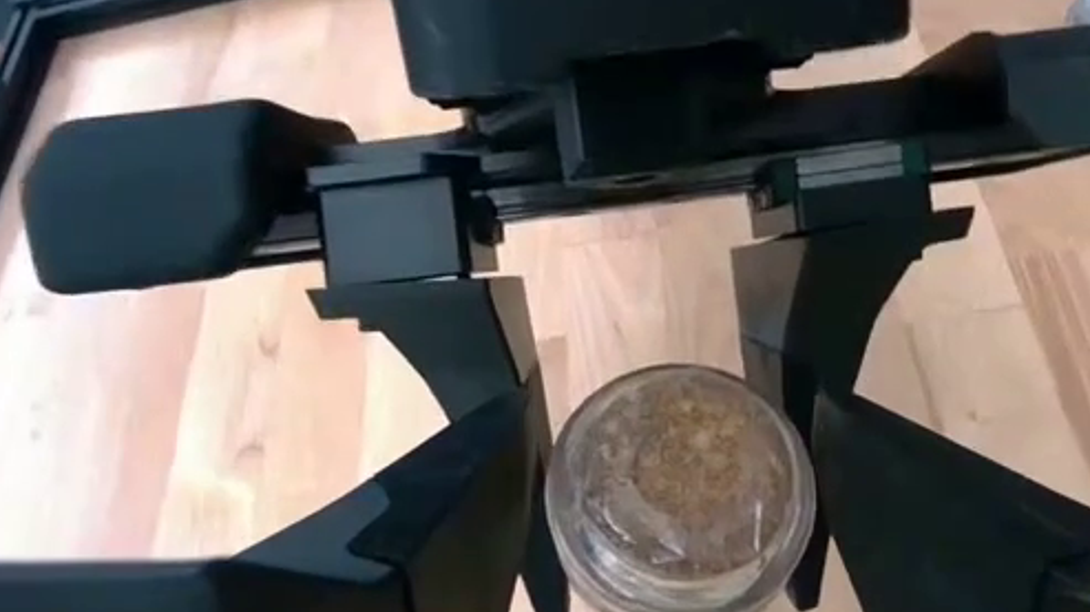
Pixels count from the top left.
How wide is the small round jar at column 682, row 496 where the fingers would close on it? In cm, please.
4 cm.
